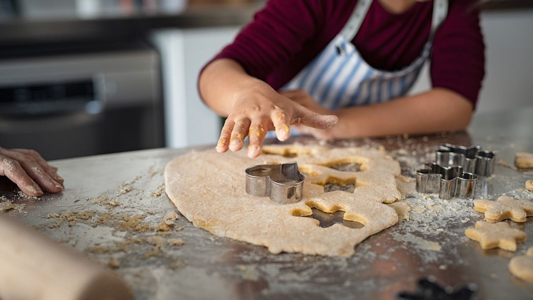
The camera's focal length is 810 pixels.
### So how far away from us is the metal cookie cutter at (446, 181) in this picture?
0.892m

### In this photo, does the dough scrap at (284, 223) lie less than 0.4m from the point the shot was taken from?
no

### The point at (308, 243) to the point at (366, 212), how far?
0.096m

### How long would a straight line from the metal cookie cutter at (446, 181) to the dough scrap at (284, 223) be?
0.195m

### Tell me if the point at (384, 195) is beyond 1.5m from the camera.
no

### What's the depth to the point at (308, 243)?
0.784m

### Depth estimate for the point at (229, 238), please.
0.802m

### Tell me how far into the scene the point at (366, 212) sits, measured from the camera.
0.851m

